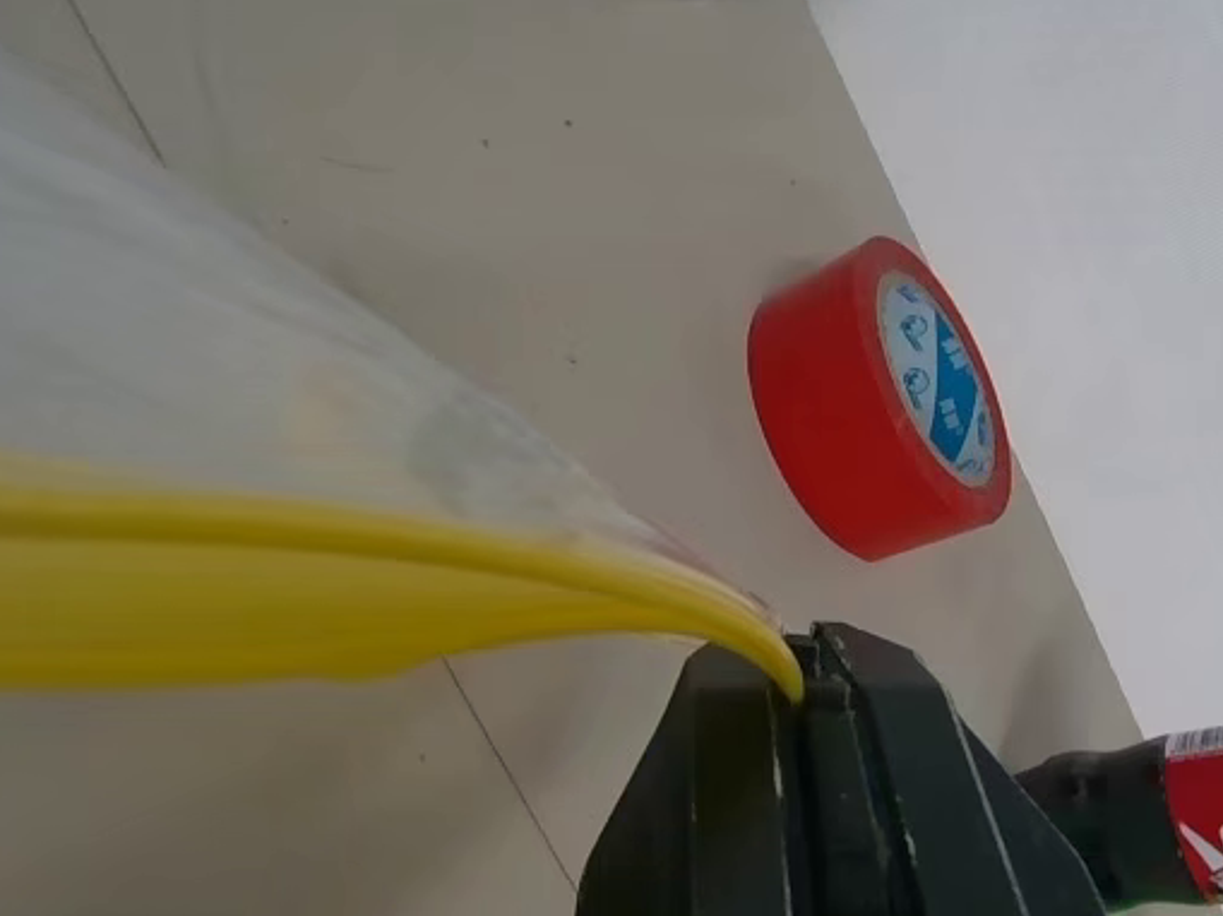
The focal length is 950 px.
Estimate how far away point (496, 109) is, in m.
0.274
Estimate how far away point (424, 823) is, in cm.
18.4
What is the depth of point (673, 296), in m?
0.319
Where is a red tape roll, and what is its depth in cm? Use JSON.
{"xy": [873, 385], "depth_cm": 31.9}
